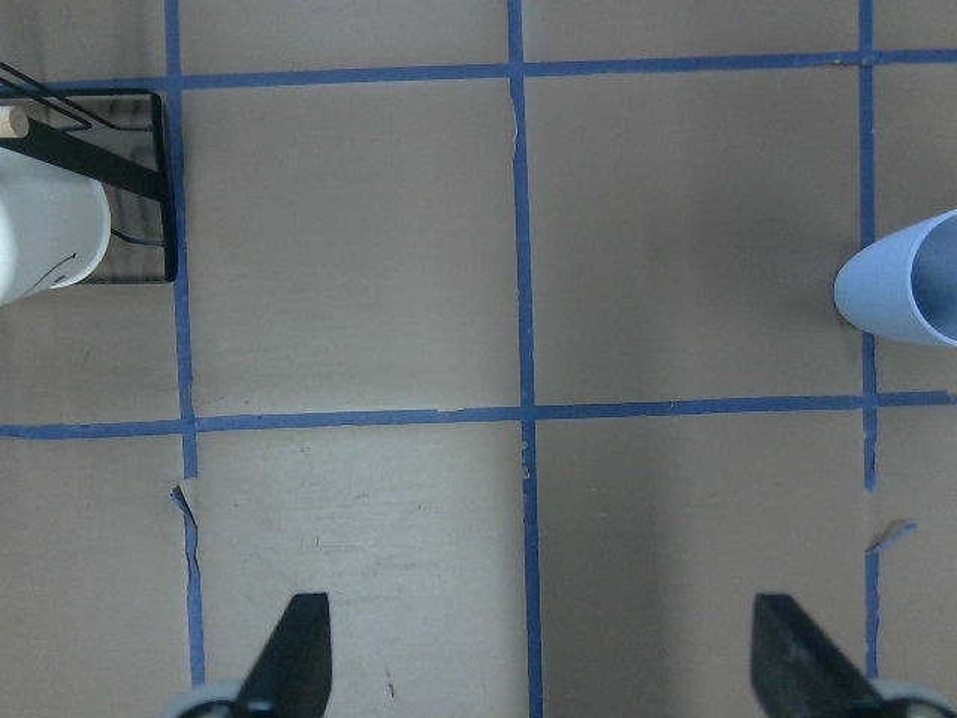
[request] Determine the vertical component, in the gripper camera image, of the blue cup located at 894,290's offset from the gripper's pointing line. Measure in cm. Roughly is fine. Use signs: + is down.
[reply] -7
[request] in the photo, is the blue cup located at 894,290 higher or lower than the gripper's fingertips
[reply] higher
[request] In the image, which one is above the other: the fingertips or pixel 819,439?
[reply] pixel 819,439
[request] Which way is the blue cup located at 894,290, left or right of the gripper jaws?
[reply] right
